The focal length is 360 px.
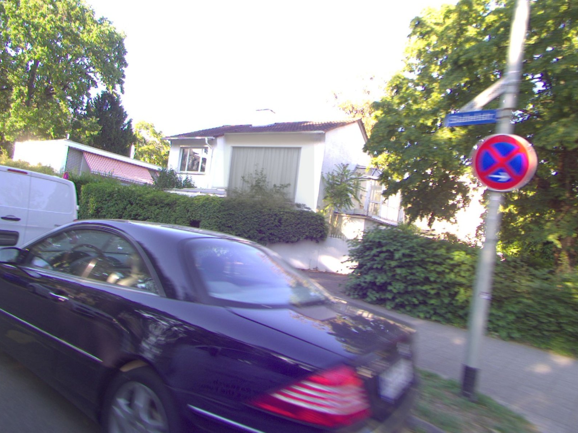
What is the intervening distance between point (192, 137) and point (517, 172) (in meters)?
18.6

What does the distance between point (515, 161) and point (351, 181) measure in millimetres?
14092

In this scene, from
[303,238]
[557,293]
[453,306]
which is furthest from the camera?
[303,238]

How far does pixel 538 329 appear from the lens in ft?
23.5

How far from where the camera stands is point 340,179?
18.4 metres

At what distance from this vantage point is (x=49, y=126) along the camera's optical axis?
36203 millimetres

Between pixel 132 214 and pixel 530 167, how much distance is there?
15.4 metres

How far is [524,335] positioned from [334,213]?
12.3m

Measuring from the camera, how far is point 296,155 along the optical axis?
18911mm

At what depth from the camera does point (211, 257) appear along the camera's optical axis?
10.6ft

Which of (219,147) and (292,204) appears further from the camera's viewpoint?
(219,147)

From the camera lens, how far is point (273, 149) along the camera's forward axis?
19.1 m

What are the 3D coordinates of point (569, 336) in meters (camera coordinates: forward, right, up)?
(6.81, 5.38, -2.22)

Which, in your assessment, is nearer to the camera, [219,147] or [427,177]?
[427,177]

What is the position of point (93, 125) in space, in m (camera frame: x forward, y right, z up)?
(39.28, -21.54, 9.57)

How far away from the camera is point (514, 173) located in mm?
3754

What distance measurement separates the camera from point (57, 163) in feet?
97.6

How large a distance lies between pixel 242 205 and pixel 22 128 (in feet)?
109

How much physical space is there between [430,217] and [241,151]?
11.0m

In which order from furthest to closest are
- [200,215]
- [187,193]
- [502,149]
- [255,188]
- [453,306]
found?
1. [255,188]
2. [187,193]
3. [200,215]
4. [453,306]
5. [502,149]

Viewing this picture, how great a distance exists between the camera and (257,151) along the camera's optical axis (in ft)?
64.6

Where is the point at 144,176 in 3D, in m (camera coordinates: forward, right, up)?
(35.06, -14.23, 3.80)

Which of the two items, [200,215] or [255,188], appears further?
[255,188]
